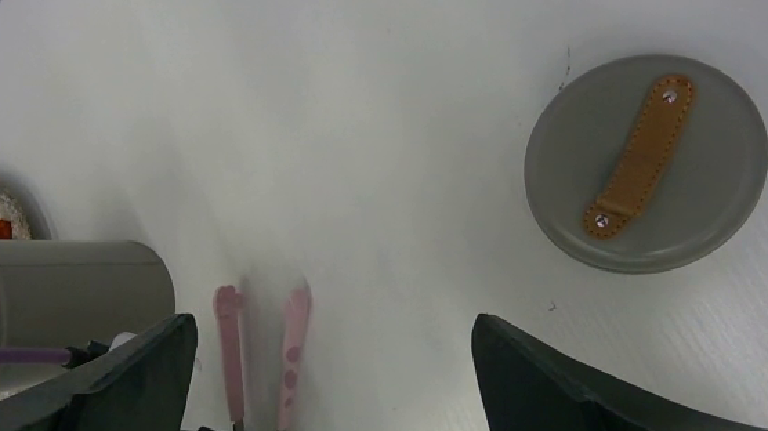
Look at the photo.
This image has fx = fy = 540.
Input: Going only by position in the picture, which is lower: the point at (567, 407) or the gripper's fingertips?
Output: the point at (567, 407)
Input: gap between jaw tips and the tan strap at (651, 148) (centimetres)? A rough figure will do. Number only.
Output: 20
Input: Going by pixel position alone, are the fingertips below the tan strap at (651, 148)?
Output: yes
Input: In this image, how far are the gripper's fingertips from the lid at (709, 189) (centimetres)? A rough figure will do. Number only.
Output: 21
